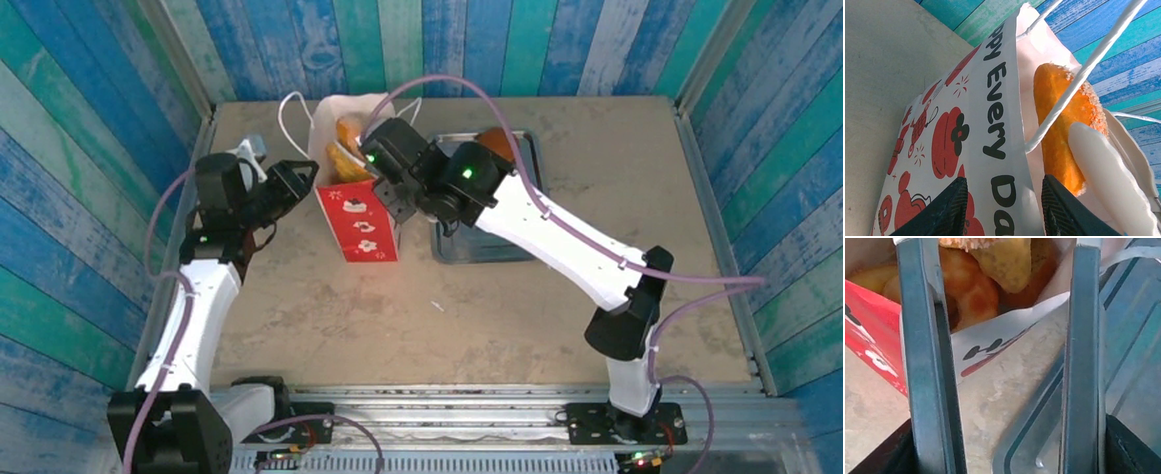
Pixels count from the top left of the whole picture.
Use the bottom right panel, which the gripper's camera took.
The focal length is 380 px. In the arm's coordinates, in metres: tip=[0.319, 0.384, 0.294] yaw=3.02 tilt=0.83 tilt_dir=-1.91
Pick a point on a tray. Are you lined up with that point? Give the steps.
Tray: pixel (1158, 401)
Spot straight below the gripper: (946, 433)
Offset right in the picture ~ 0.232 m
Offset up in the picture ~ 0.033 m
Picture right, in the arm's axes = (cos(yaw), sin(yaw)) = (cos(3.02), sin(3.02)) = (-0.993, 0.121)
Picture up, in the arm's axes = (-sin(yaw), cos(yaw)) = (-0.121, -0.993)
Move = offset right * picture right + offset up * picture up = 0.232 * (-0.993, 0.121) + 0.033 * (-0.121, -0.993) = (-0.234, -0.005) m
New position = tip + move = (0.319, 0.384) + (-0.234, -0.005) = (0.085, 0.379) m
Length of the move = sqrt((-0.234)**2 + (-0.005)**2) = 0.234 m
Lined up (within 0.02 m)? 0.234 >= 0.02, so no
